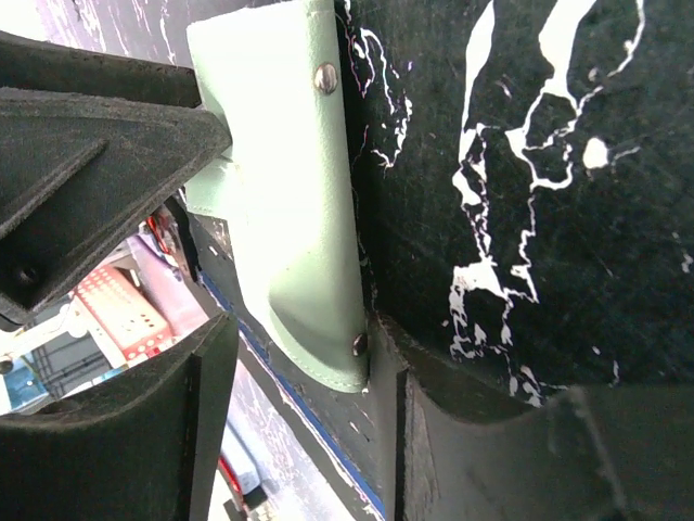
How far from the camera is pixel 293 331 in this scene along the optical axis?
15.1cm

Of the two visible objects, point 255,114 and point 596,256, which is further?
point 255,114

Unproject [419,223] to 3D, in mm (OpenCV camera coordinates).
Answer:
(17, -9, 116)

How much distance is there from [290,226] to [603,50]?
0.09 meters

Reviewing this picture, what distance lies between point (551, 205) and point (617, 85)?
0.074 feet

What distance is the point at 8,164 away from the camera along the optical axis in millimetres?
121

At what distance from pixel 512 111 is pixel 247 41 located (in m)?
0.07

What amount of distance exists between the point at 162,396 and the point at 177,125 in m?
0.09

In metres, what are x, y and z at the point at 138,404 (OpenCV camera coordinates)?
(-0.033, 0.023, 0.073)

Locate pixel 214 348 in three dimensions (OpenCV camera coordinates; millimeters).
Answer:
(-32, 21, 110)

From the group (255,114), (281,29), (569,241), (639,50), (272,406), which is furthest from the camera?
(272,406)

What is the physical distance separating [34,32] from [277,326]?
583 mm

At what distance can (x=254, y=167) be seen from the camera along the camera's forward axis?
140 millimetres

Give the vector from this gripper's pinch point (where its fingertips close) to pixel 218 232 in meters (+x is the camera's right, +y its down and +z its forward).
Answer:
(-0.059, -0.035, 0.119)

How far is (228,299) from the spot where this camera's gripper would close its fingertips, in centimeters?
19.0

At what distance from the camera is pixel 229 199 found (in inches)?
6.39

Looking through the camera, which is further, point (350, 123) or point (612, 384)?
point (350, 123)

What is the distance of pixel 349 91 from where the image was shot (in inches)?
4.59

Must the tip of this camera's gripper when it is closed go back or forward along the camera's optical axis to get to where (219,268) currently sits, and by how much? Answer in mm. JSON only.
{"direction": "forward", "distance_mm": 159}

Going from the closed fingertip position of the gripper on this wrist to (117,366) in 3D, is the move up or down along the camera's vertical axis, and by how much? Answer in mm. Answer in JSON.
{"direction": "down", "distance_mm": 130}

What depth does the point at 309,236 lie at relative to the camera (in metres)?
0.13

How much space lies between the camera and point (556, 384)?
10.1cm

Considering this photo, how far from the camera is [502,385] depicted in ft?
0.38

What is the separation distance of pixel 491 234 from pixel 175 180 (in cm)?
9.4

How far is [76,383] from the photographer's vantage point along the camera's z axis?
7.999 ft

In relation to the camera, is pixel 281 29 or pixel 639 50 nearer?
pixel 639 50

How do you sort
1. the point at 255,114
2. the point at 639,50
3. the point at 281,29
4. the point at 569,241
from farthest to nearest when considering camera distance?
the point at 255,114 > the point at 281,29 > the point at 569,241 > the point at 639,50
